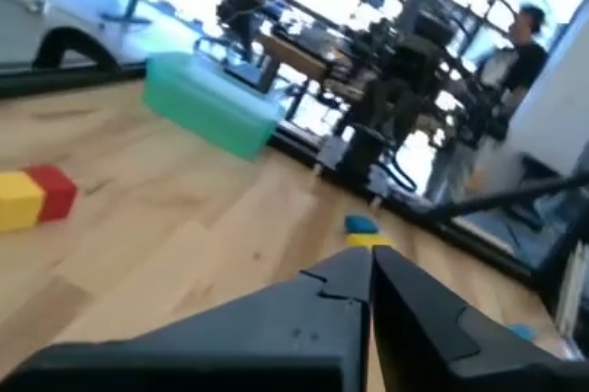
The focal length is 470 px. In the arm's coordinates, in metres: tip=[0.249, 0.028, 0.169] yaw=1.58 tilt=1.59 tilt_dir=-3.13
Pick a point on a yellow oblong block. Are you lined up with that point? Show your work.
Yellow oblong block: pixel (8, 197)
Where the gripper would land if it went straight down: below the picture
Offset right in the picture ≈ -0.167 m
Offset up in the picture ≈ 0.196 m
Picture right, in the arm's axes = (cos(yaw), sin(yaw)) = (cos(1.58), sin(1.58)) = (-0.009, 1.000)
Picture up, in the arm's axes = (-sin(yaw), cos(yaw)) = (-1.000, -0.009)
Move = offset right × picture right + offset up × picture up = -0.167 × (-0.009, 1.000) + 0.196 × (-1.000, -0.009) = (-0.194, -0.169) m
Target = tip + move = (0.249, 0.028) + (-0.194, -0.169) = (0.055, -0.141) m
Distance to move = √((-0.194)² + (-0.169)²) = 0.257 m
Lined up (within 0.02 m)? 0.257 ≥ 0.02, so no
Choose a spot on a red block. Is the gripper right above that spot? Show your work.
Red block: pixel (50, 178)
Where the gripper would land if it went straight down: below the picture
Offset right in the picture ≈ -0.162 m
Offset up in the picture ≈ 0.235 m
Picture right, in the arm's axes = (cos(yaw), sin(yaw)) = (cos(1.58), sin(1.58)) = (-0.009, 1.000)
Picture up, in the arm's axes = (-sin(yaw), cos(yaw)) = (-1.000, -0.009)
Move = offset right × picture right + offset up × picture up = -0.162 × (-0.009, 1.000) + 0.235 × (-1.000, -0.009) = (-0.234, -0.164) m
Target = tip + move = (0.249, 0.028) + (-0.234, -0.164) = (0.015, -0.136) m
Distance to move = √((-0.234)² + (-0.164)²) = 0.286 m
Lined up (within 0.02 m)? 0.286 ≥ 0.02, so no
